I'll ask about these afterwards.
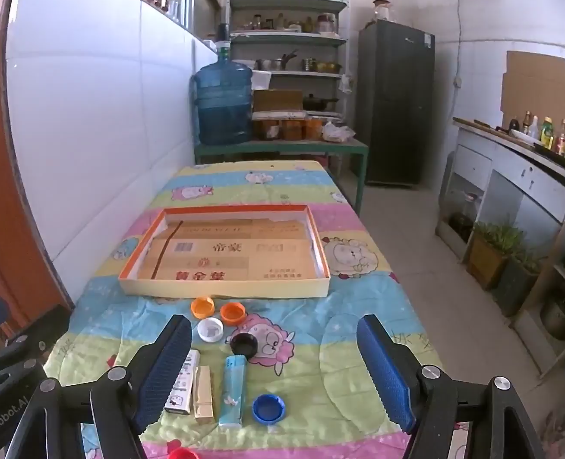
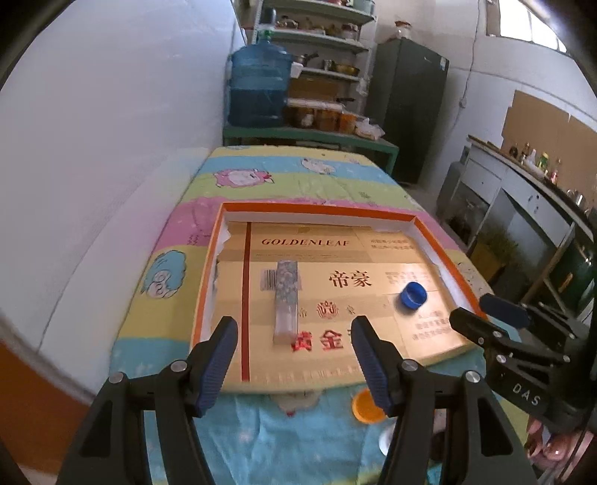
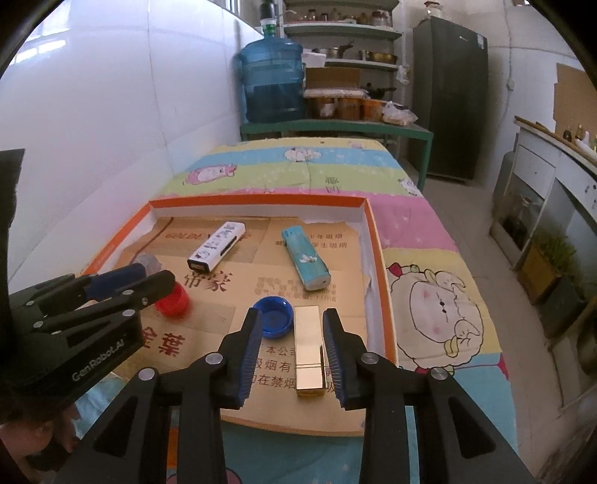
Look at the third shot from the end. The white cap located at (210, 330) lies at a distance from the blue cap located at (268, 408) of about 12.3 centimetres.
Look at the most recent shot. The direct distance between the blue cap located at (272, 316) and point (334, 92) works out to 96.2 centimetres.
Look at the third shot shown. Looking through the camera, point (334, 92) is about 77.4 centimetres away.
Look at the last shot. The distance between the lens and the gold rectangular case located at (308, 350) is 13.2 centimetres.
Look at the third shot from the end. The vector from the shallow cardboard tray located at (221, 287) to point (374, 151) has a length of 208.9 centimetres.
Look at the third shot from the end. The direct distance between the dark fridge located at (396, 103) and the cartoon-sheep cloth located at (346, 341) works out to 215.3 centimetres.
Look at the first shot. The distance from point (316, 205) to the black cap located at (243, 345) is 40.7 centimetres.
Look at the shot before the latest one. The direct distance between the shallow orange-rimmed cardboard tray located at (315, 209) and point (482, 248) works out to 126.6 centimetres.
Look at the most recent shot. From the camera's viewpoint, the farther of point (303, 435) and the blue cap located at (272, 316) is the blue cap located at (272, 316).
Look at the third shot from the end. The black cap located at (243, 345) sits 27.3 centimetres from the camera.
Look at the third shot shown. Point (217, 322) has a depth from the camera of 16.8 centimetres.
